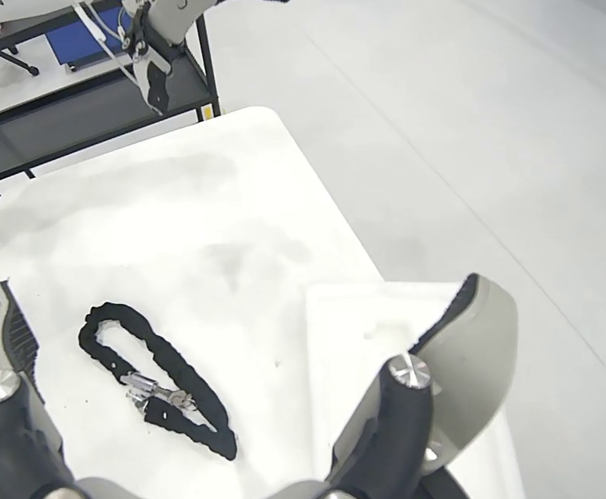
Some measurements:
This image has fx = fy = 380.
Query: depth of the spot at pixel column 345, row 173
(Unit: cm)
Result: 153.4 centimetres.
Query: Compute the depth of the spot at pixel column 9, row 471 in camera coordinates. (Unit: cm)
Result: 5.4 centimetres.
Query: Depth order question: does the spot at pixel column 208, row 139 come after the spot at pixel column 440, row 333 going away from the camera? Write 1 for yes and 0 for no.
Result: 1
